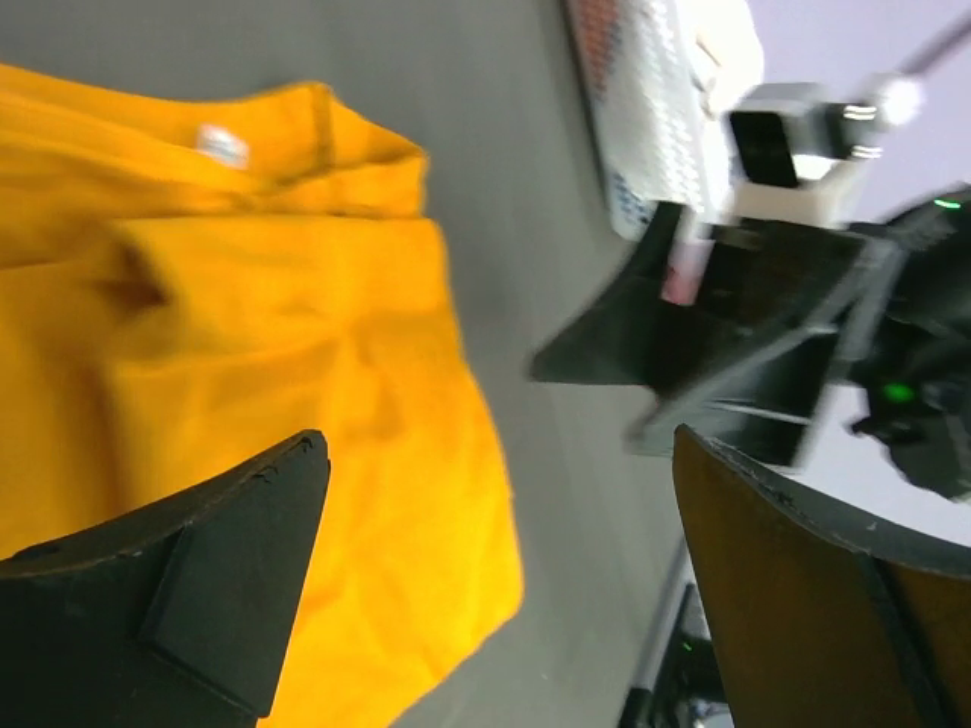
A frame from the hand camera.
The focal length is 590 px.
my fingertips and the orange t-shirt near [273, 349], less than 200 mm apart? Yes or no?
yes
